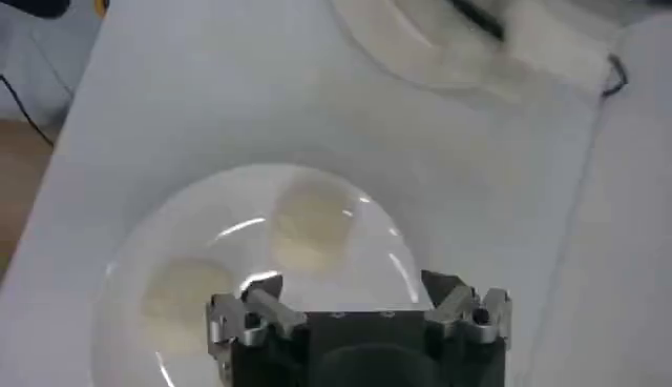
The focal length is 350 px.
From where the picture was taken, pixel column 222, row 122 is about thirty-three centimetres away.
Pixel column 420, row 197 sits forty centimetres from the camera.
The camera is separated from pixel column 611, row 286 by thirty-eight centimetres.
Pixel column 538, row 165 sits forty-four centimetres from the camera.
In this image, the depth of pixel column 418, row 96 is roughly thirty-nine centimetres.
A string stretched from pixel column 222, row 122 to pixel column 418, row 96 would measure twenty-one centimetres.
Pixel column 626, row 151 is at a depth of forty-two centimetres.
